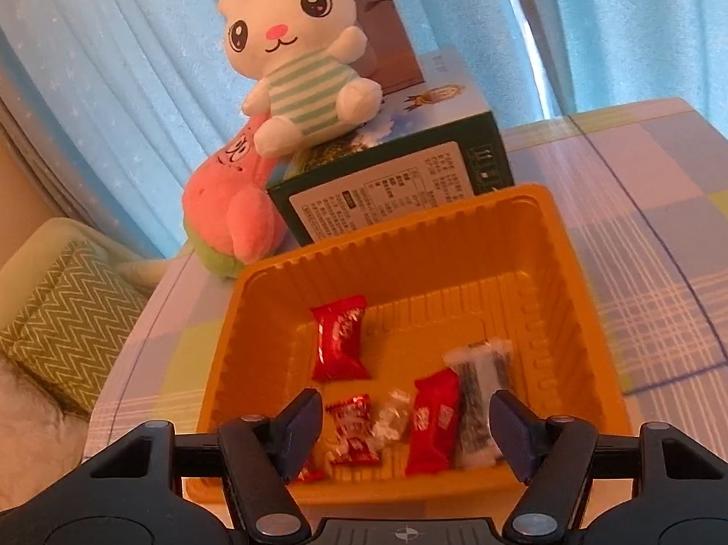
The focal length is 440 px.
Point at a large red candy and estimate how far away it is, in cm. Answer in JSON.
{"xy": [340, 339], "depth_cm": 33.0}
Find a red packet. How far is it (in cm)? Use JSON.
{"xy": [433, 420], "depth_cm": 26.1}
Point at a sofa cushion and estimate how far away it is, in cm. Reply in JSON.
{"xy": [56, 329], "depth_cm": 85.2}
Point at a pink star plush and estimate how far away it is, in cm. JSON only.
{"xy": [231, 206], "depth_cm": 44.0}
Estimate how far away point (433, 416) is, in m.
0.263
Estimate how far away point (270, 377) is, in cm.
35.0
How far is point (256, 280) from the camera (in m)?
0.369
